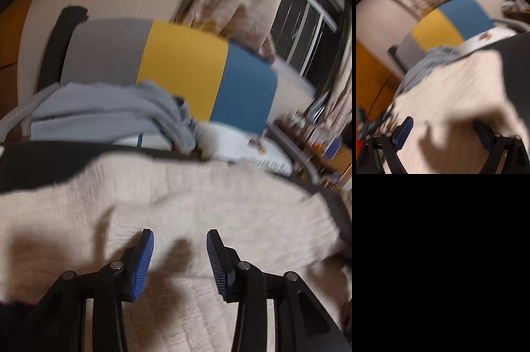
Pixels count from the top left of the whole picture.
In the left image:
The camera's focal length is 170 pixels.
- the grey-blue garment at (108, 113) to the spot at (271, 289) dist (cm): 51.6
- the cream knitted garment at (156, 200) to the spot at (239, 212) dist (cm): 10.1
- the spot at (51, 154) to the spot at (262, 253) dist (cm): 32.5
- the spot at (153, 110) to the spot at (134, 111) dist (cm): 7.0
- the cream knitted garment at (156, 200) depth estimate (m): 0.175
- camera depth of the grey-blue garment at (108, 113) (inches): 17.4
